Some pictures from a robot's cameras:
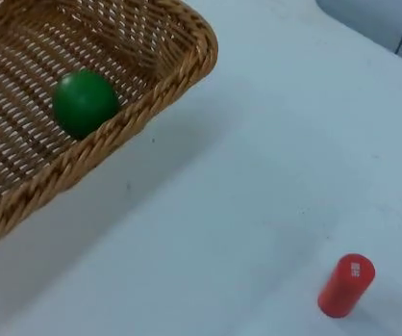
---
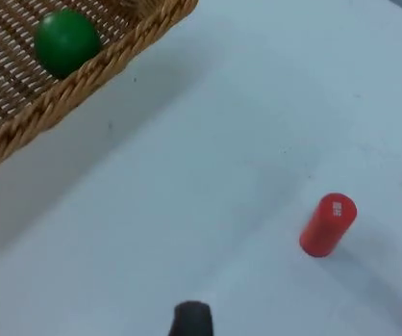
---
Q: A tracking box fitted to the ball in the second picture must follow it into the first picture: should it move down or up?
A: down
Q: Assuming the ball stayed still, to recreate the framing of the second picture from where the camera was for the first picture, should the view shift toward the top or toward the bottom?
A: toward the bottom
